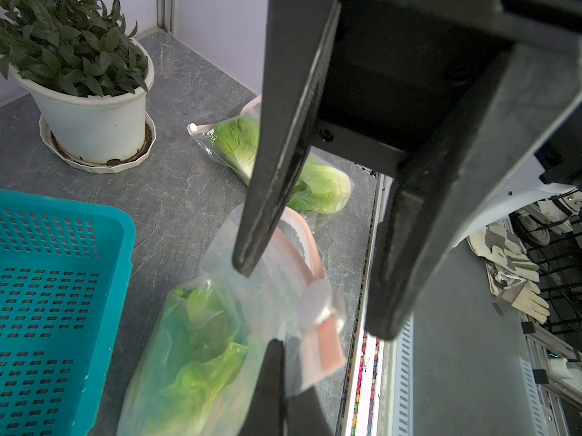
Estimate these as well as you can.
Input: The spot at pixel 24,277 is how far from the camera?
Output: ~0.299 metres
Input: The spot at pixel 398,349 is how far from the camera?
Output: ~0.506 metres
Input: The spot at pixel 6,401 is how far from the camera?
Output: ~0.248 metres
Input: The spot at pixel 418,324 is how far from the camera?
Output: ~0.557 metres
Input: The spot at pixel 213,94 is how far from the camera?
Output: ~0.598 metres
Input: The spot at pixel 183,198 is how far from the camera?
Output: ~0.441 metres
